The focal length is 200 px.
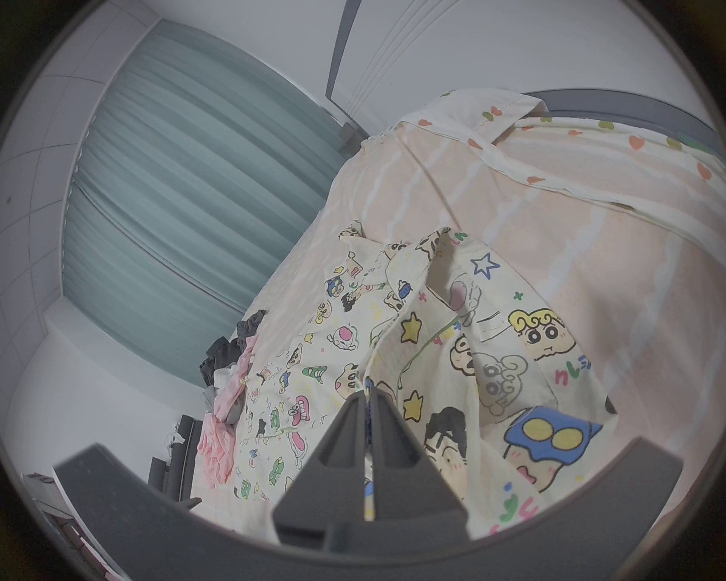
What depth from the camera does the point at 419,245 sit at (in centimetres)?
18.6

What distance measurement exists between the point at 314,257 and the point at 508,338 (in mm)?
571

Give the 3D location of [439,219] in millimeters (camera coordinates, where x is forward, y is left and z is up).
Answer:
(212, -90, 83)

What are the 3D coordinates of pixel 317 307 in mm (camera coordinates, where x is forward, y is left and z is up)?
(396, 93, -33)

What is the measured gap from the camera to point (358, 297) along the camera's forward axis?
0.896 feet

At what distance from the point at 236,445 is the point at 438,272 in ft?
2.013

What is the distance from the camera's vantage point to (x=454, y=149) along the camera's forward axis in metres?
0.224

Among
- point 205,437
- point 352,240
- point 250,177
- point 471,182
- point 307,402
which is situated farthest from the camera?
point 250,177

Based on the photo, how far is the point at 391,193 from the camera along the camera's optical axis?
279 mm

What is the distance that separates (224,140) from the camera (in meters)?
0.992

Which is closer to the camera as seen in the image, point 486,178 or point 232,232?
point 486,178

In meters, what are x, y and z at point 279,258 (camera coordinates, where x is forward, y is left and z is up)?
(1.530, 0.686, 0.268)

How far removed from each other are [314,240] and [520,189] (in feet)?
1.992

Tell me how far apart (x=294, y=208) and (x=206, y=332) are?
1.481 m

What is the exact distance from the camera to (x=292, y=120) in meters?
1.085

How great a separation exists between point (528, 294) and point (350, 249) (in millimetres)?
227

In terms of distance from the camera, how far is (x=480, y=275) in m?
0.156

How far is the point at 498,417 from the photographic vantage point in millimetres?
96

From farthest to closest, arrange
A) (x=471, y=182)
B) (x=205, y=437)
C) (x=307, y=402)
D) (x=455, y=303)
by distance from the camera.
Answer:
1. (x=205, y=437)
2. (x=307, y=402)
3. (x=471, y=182)
4. (x=455, y=303)

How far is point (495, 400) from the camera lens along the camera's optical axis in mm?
101

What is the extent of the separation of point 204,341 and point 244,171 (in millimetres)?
1659

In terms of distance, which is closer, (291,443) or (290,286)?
(291,443)

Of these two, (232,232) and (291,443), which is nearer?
(291,443)
